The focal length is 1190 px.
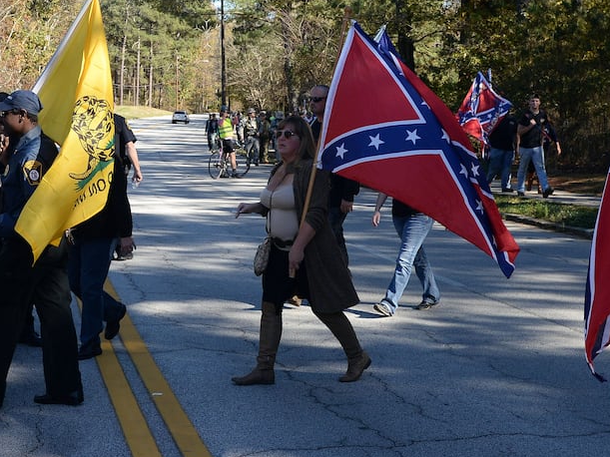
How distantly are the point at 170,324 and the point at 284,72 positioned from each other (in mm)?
59060

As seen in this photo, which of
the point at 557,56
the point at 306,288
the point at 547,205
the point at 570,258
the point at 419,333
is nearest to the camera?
the point at 306,288

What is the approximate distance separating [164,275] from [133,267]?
0.65 metres

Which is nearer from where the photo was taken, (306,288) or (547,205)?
(306,288)

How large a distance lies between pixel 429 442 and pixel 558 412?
1039mm

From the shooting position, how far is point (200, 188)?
25.7 meters

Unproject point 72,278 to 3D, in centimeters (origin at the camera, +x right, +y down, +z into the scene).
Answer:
(-172, 37, 875)

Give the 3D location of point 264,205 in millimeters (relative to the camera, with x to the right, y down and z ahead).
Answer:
(-261, -150, 7527)

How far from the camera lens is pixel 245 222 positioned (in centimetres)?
1766

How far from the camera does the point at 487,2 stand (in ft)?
100

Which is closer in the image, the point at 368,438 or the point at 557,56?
the point at 368,438

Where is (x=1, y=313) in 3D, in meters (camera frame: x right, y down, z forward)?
(-1.71, 0.48, 6.63)

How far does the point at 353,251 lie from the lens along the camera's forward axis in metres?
14.3

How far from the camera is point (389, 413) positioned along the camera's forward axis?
22.4ft

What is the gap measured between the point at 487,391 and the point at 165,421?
209 centimetres

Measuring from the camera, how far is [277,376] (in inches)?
304

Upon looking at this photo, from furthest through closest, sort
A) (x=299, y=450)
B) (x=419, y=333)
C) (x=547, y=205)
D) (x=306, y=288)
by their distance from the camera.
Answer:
(x=547, y=205) → (x=419, y=333) → (x=306, y=288) → (x=299, y=450)

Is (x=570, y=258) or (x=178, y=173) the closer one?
(x=570, y=258)

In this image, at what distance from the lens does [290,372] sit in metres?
7.83

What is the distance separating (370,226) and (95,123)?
11.6 m

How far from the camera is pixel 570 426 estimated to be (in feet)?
21.7

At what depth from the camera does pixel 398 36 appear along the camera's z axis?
31699 mm

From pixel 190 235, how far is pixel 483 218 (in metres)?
9.15
